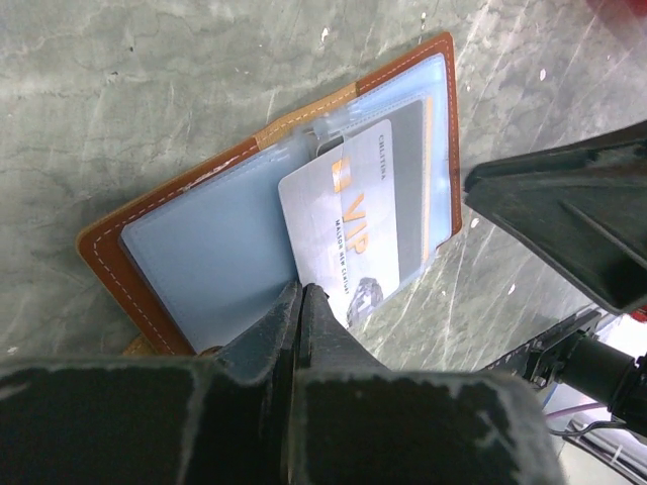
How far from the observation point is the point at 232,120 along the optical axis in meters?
0.121

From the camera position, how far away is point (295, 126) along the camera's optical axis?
135 millimetres

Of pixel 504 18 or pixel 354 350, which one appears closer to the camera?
pixel 354 350

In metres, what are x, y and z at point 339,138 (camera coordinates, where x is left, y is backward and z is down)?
(-0.006, -0.146, -0.039)

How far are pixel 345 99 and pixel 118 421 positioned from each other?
13.3 cm

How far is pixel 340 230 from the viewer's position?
0.159 m

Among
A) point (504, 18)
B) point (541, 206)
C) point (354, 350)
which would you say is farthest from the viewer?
point (504, 18)

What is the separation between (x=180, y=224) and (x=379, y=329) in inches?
5.12

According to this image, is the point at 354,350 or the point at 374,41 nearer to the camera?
the point at 354,350

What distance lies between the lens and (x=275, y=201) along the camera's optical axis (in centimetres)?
13.6

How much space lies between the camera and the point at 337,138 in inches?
5.73

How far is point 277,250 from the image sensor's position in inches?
5.62

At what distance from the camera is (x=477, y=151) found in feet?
0.700

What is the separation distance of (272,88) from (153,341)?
0.088 m

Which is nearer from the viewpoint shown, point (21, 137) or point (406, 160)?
point (21, 137)

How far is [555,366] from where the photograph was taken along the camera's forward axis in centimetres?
43.4

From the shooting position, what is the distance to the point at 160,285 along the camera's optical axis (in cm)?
11.9

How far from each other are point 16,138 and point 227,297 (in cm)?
7.3

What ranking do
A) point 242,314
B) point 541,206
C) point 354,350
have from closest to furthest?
point 354,350 → point 242,314 → point 541,206

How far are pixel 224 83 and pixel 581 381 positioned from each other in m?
0.494

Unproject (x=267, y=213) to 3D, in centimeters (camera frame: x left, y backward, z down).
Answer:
(1.9, -13.6, -1.1)

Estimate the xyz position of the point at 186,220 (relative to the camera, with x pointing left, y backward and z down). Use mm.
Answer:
(41, -119, -7)

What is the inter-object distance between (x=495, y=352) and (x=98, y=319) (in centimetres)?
31.8
